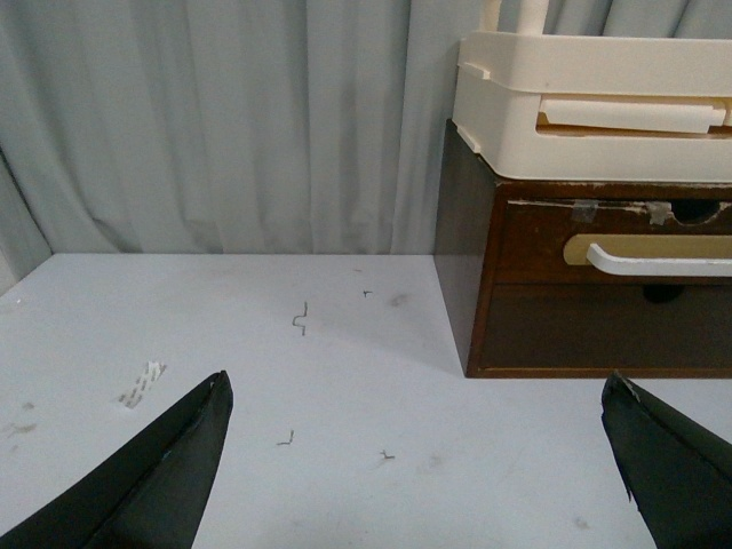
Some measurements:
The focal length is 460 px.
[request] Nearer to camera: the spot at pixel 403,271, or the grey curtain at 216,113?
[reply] the grey curtain at 216,113
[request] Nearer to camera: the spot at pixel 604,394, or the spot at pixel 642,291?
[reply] the spot at pixel 604,394
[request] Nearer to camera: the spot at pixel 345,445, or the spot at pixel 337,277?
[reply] the spot at pixel 345,445
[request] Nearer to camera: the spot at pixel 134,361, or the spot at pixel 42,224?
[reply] the spot at pixel 134,361
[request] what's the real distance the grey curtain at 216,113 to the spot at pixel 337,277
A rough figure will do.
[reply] 0.27 m
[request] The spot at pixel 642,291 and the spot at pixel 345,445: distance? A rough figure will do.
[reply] 0.32 m
